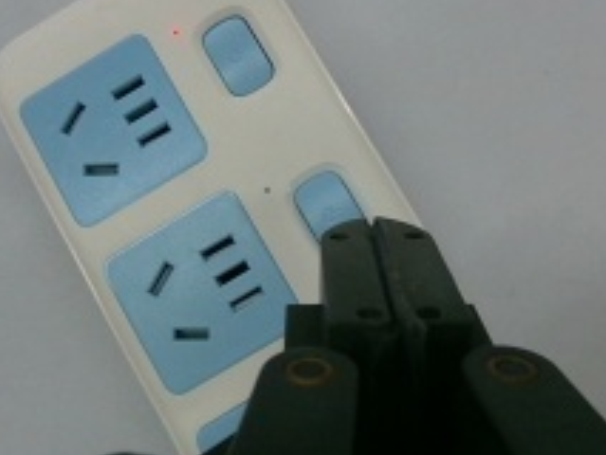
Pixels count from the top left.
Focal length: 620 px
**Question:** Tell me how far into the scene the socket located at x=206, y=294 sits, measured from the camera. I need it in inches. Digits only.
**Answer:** 5.3

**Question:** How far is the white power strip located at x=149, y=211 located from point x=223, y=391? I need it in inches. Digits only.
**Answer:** 1.7

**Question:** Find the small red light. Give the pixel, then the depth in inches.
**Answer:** x=177, y=32, 5.6 inches

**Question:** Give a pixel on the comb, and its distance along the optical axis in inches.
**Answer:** no comb in view

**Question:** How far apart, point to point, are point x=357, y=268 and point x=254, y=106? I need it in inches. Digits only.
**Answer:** 2.3

